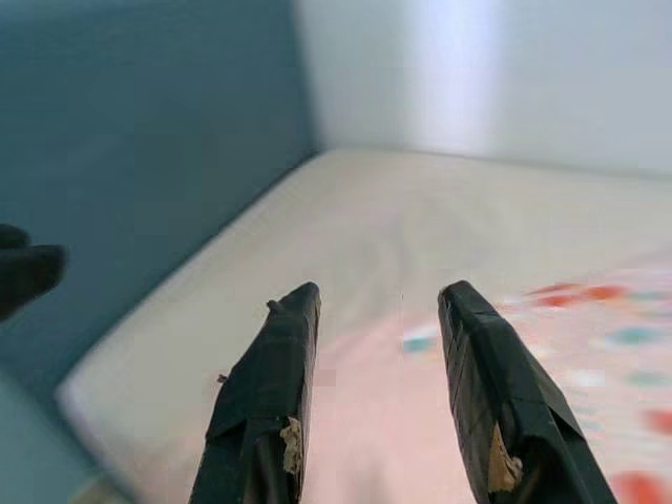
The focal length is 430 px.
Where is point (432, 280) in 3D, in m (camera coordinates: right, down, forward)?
(0.154, 0.057, 0.703)

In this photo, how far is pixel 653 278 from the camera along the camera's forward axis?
1.374 feet

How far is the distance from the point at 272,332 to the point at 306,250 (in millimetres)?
743

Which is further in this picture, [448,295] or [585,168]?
[585,168]

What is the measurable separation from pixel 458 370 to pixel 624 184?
93.4 centimetres

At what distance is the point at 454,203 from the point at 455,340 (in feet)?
2.626

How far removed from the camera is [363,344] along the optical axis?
1.379ft

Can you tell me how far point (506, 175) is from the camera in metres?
0.902

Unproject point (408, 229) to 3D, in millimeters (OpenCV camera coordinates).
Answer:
(135, -32, 818)

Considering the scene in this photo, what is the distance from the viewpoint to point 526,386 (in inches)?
2.68

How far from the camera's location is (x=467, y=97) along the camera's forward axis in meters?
0.931

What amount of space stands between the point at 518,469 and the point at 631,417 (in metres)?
0.311

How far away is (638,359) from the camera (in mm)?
336

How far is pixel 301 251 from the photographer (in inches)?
32.33

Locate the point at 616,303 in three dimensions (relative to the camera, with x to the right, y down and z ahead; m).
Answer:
(0.259, 0.054, 0.397)

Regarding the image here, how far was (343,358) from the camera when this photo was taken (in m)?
0.411

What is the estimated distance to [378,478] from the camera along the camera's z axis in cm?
30.6

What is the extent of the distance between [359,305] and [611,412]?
41.0cm

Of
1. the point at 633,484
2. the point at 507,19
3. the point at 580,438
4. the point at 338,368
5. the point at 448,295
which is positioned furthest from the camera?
the point at 507,19

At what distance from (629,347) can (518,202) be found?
524mm

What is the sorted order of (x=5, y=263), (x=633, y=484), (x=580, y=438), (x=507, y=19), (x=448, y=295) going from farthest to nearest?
(x=507, y=19) → (x=633, y=484) → (x=5, y=263) → (x=448, y=295) → (x=580, y=438)

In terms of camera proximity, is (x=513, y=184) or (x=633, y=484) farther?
(x=513, y=184)

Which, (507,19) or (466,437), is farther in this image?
(507,19)
